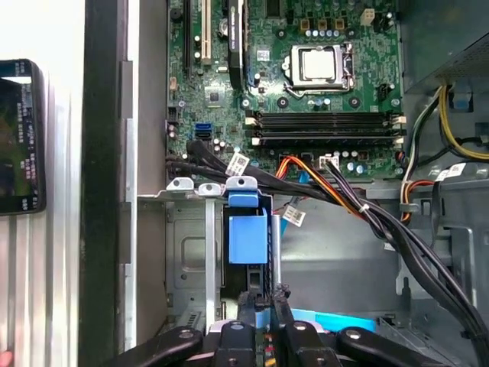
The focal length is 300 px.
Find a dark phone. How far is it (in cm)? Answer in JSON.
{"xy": [23, 181], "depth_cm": 31.6}
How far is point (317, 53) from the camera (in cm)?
31.5
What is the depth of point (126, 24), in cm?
16.2
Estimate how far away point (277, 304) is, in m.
0.14
